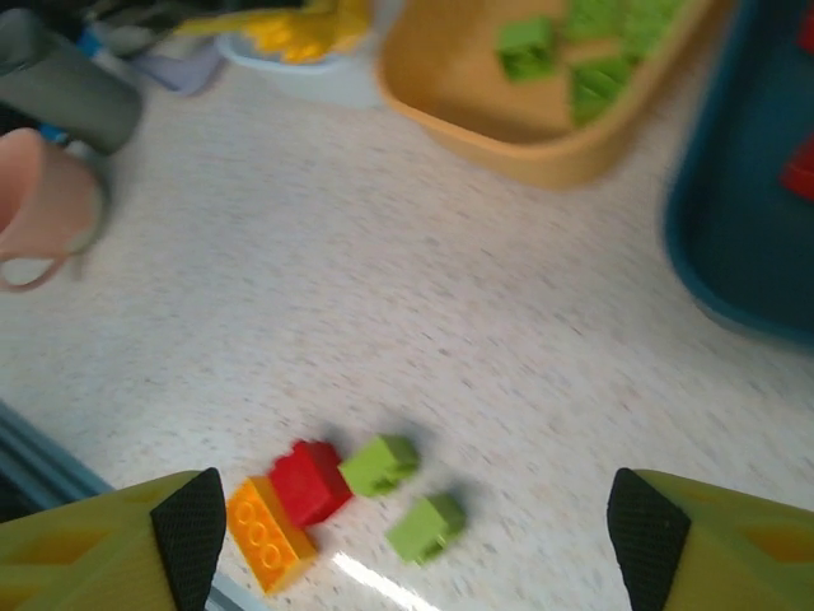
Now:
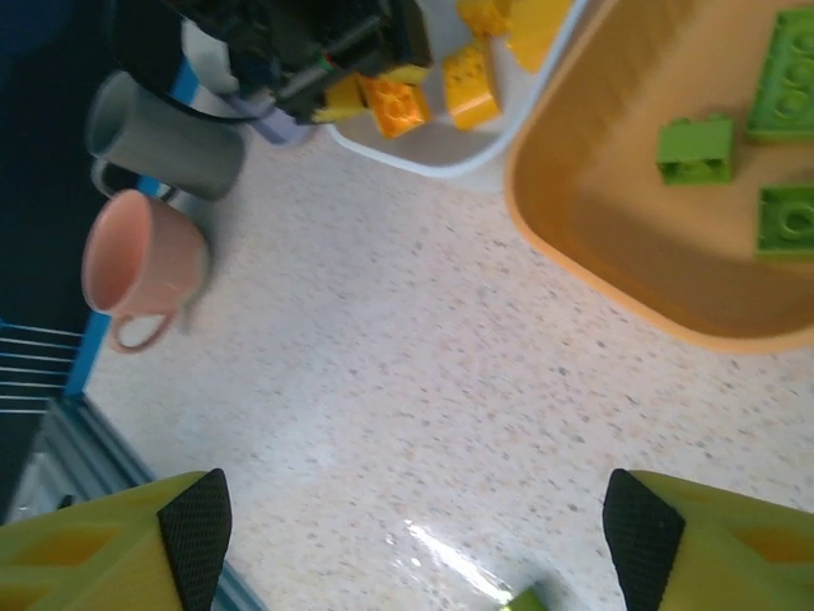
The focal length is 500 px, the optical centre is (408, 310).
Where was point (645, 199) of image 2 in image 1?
[492, 96]
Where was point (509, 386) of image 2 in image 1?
[388, 263]
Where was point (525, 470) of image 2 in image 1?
[404, 330]
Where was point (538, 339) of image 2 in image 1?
[412, 220]
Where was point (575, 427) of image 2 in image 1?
[444, 284]
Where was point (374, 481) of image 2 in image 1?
[268, 374]
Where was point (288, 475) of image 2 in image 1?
[183, 390]
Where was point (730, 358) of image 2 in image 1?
[560, 205]
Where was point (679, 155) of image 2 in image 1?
[509, 45]
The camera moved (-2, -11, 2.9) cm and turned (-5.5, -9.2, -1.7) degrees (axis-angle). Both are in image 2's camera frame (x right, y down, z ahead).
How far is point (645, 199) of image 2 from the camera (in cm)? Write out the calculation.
Same point in image 1: (492, 96)
Lens distortion: small
Without the rotation = (492, 96) rotated by (5.5, 9.2, 1.7) degrees = (592, 30)
Disparity in y = 30 - 199 = -169 px
Pixels from centre = 30 - 310 = -280 px
Depth = (focal length × move down - pixels from centre × move ahead) / disparity = (500 × (-11) - (-280) × 2.9) / (-169) = (-5500 - (-812)) / (-169) = -4688 / (-169) = 27.7 cm
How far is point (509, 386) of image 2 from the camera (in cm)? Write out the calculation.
Same point in image 1: (388, 263)
Lens distortion: small
Without the rotation = (388, 263) rotated by (5.5, 9.2, 1.7) degrees = (471, 214)
Disparity in y = 214 - 386 = -172 px
Pixels from centre = 214 - 310 = -96 px
Depth = (focal length × move down - pixels from centre × move ahead) / disparity = (500 × (-11) - (-96) × 2.9) / (-172) = (-5500 - (-278.4)) / (-172) = -5221.6 / (-172) = 30.4 cm
